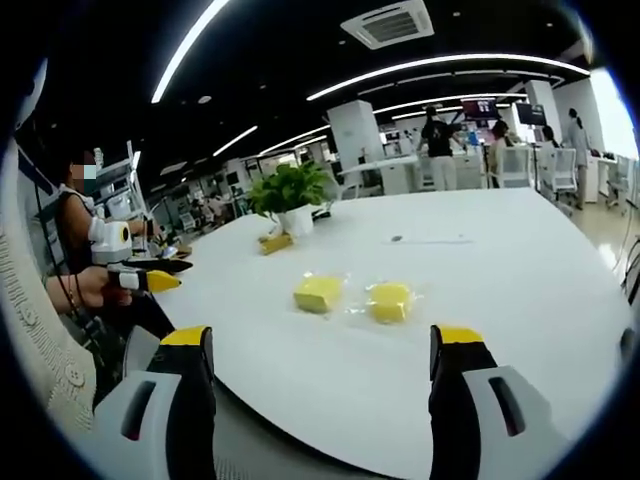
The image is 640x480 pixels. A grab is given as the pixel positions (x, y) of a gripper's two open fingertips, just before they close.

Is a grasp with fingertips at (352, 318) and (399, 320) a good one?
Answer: No

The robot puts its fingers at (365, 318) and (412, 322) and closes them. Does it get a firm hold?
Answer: No

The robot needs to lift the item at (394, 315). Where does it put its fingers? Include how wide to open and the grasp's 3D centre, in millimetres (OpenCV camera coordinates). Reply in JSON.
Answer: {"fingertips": [[369, 308], [414, 301]], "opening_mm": 90, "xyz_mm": [135, 133, 375]}

